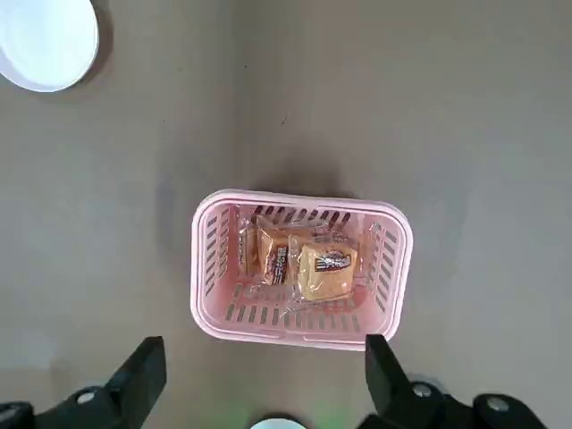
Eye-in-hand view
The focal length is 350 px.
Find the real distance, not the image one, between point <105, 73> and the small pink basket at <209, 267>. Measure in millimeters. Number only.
350
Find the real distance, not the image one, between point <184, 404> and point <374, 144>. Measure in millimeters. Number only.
596
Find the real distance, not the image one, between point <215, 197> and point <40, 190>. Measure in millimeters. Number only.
369
